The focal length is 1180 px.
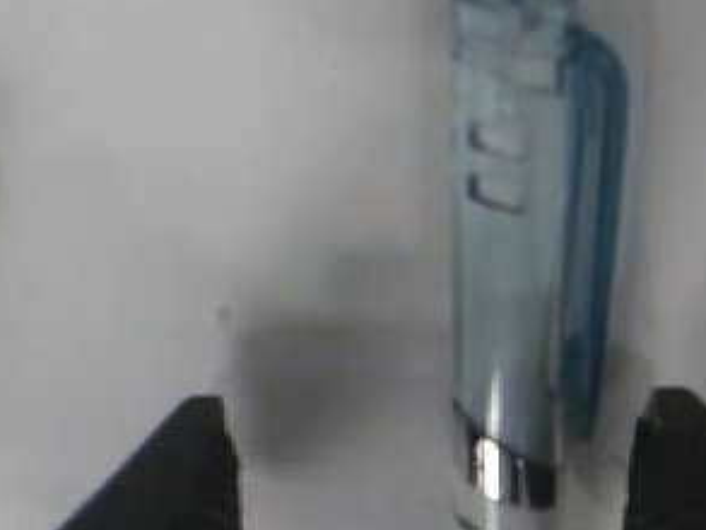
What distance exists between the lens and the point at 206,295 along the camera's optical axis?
122mm

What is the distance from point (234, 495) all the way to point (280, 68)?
0.040 metres

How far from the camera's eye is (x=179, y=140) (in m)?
0.114

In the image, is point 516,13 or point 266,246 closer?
point 516,13

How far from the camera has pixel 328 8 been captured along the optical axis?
10.7cm

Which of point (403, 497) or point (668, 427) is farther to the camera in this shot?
point (403, 497)

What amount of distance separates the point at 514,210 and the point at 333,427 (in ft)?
0.118

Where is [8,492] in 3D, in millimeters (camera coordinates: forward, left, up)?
(135, 37, -25)

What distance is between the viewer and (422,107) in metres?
0.110

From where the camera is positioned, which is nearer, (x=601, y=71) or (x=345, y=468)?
(x=601, y=71)

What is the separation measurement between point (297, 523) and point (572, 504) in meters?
0.030

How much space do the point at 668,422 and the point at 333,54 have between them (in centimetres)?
4.5

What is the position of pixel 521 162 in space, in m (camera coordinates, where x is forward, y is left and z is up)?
(0.103, -0.015, 0.009)

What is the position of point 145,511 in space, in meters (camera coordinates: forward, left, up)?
(0.094, 0.016, -0.019)

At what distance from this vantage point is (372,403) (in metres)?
0.126

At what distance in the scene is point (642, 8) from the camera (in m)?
0.104

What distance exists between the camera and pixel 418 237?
0.117 meters

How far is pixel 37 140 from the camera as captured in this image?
0.115 metres

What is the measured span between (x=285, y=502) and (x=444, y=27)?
0.186 ft

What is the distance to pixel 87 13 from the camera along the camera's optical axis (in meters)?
0.109
